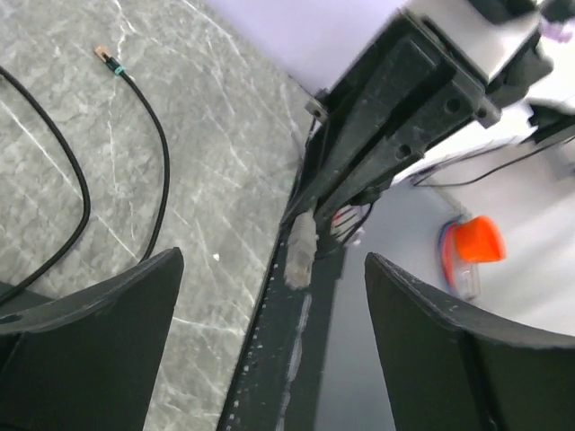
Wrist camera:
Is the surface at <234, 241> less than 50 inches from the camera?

Yes.

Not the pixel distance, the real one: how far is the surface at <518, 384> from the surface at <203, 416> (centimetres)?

37.9 centimetres.

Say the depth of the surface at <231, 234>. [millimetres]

471 millimetres.

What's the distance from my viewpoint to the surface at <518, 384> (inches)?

2.1 inches.

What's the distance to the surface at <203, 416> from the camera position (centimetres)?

36.4 centimetres.

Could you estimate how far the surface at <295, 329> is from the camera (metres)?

0.475 metres.

